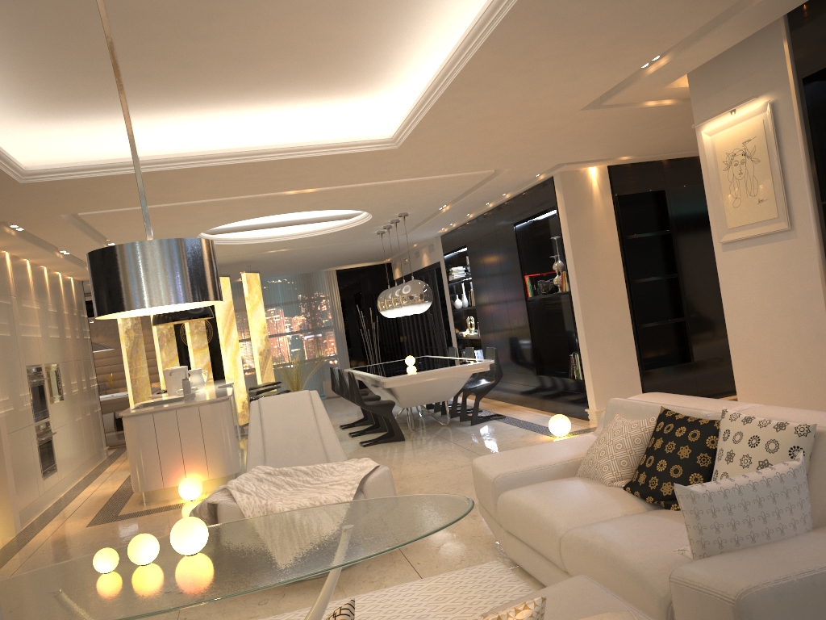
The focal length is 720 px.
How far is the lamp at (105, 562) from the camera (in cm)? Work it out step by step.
Edge pixels: (92, 560), (119, 560)
Real span ≈ 10.2 cm
Span in the image = 119 - 92 = 27 px
Depth = focal length × real span / span in the image = 720 × 10.2 / 27 = 272.0 cm
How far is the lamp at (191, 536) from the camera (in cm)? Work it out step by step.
Edge pixels: (188, 516), (188, 555)
Real span ≈ 15.3 cm
Span in the image = 555 - 516 = 39 px
Depth = focal length × real span / span in the image = 720 × 15.3 / 39 = 282.5 cm
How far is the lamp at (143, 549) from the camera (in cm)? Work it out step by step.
Edge pixels: (127, 549), (159, 549)
Real span ≈ 12.5 cm
Span in the image = 159 - 127 = 32 px
Depth = focal length × real span / span in the image = 720 × 12.5 / 32 = 281.2 cm
